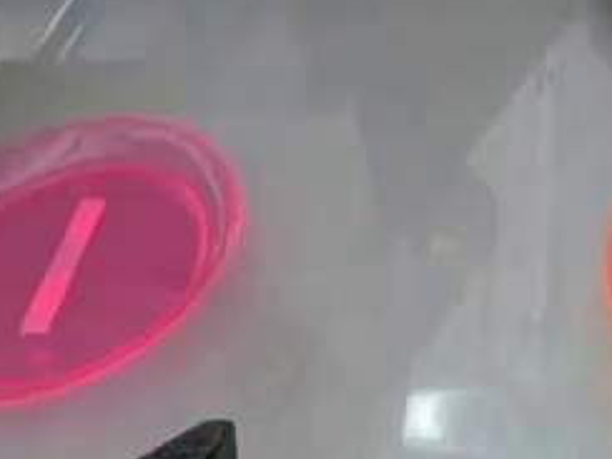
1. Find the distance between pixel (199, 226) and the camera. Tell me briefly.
I'd estimate 34.4cm.
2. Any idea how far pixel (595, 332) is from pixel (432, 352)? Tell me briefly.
Looks like 5.5cm.
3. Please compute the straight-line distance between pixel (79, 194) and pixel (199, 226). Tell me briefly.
They're about 6.6cm apart.
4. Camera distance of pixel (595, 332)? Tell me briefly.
I'd say 26.3cm.
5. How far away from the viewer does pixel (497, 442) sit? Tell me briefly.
It's roughly 24.1cm from the lens.
